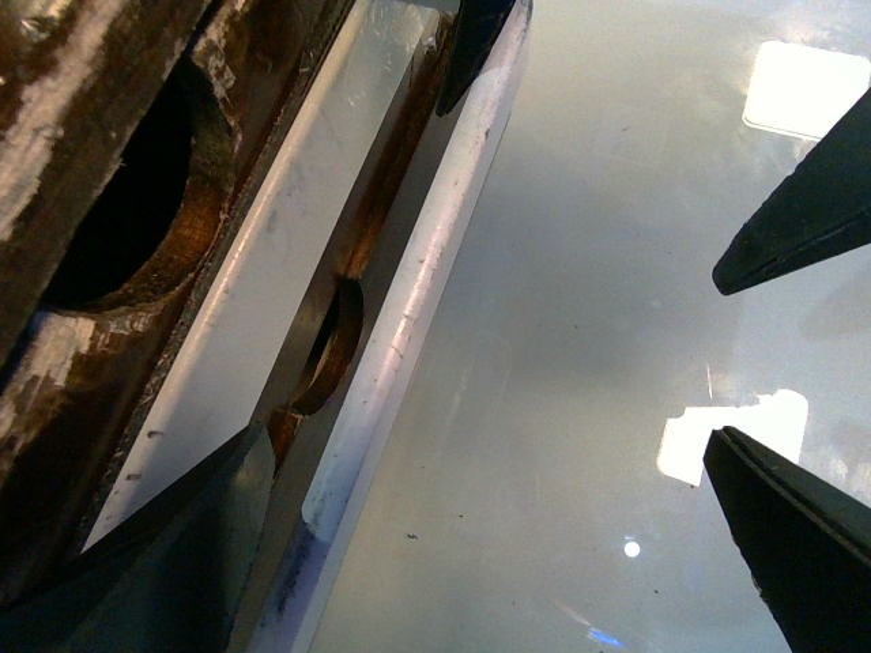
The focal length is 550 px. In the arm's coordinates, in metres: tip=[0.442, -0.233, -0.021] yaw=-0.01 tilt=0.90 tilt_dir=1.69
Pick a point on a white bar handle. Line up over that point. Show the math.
White bar handle: pixel (407, 298)
Where the gripper would land: (506, 498)
Error right in the image ~ -0.014 m
Error up in the image ~ 0.023 m
Image right, in the arm's axes = (cos(yaw), sin(yaw)) = (cos(-0.01), sin(-0.01)) = (1.000, -0.010)
Image up, in the arm's axes = (-sin(yaw), cos(yaw)) = (0.010, 1.000)
Move = error right * image right + error up * image up = -0.014 * (1.000, -0.010) + 0.023 * (0.010, 1.000) = (-0.014, 0.023) m
Target = tip + move = (0.442, -0.233) + (-0.014, 0.023) = (0.428, -0.210) m
Length of the move = sqrt((-0.014)**2 + 0.023**2) = 0.027 m
Lined up already (within 0.02 m)? 0.027 >= 0.02, so no
